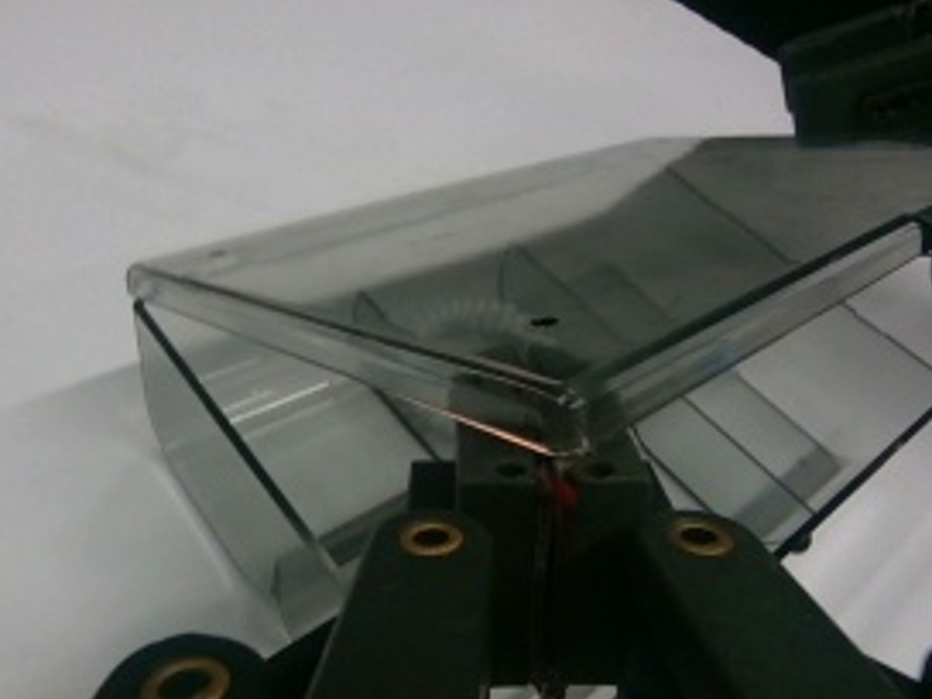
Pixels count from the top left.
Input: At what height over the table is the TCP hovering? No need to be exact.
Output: 3 inches
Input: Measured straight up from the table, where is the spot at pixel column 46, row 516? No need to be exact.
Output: 0 inches
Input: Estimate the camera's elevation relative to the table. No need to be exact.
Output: 6 inches
